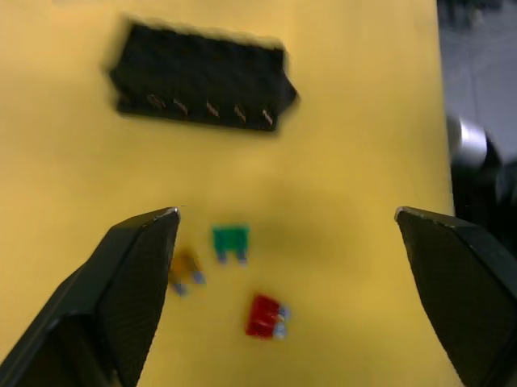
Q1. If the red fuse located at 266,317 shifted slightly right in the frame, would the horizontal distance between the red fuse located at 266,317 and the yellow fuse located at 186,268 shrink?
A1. no

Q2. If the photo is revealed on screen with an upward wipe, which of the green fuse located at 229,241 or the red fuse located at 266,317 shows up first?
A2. the red fuse

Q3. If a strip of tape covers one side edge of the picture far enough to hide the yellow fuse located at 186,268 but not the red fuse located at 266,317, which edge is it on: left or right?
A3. left

